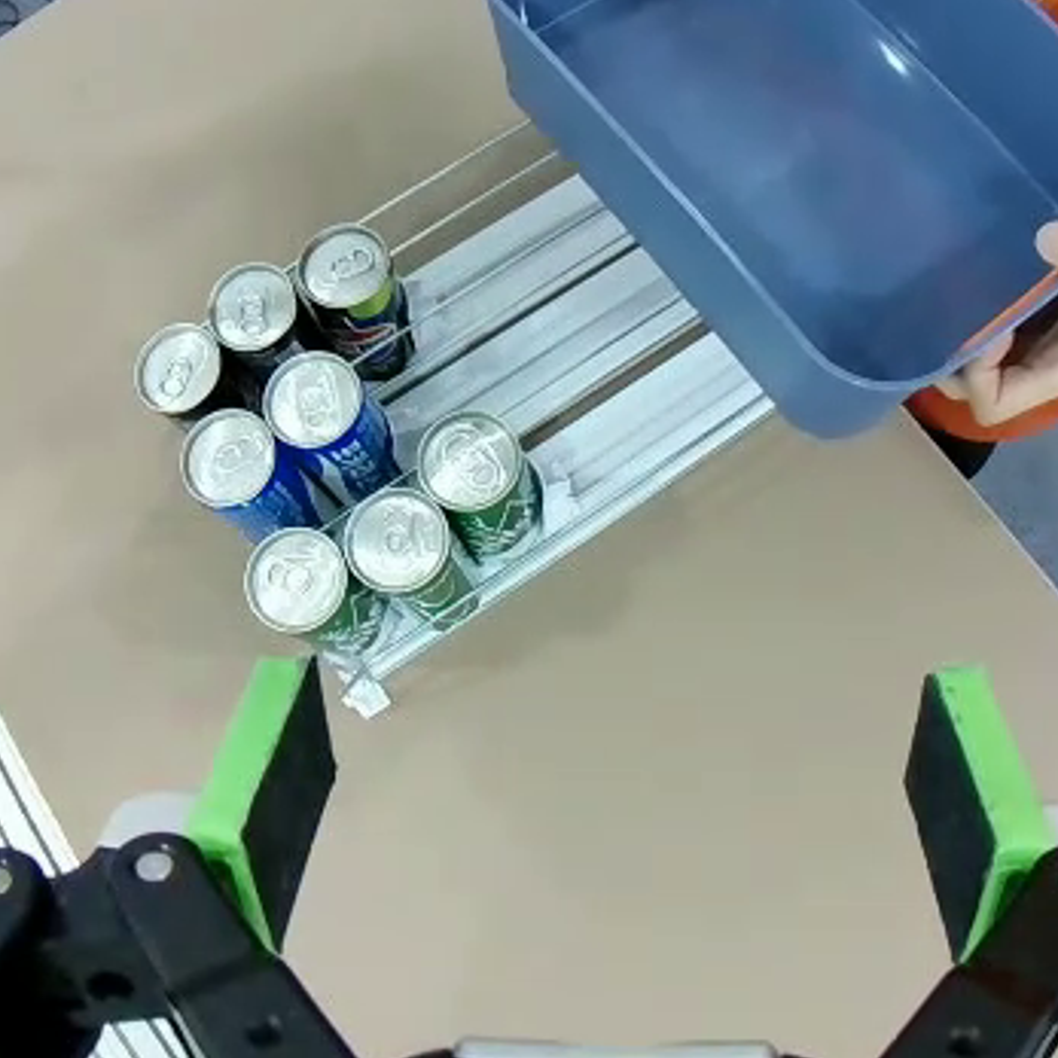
How far should the jaws open to grab the green can at column 303, row 586? Answer: Roughly 49 mm.
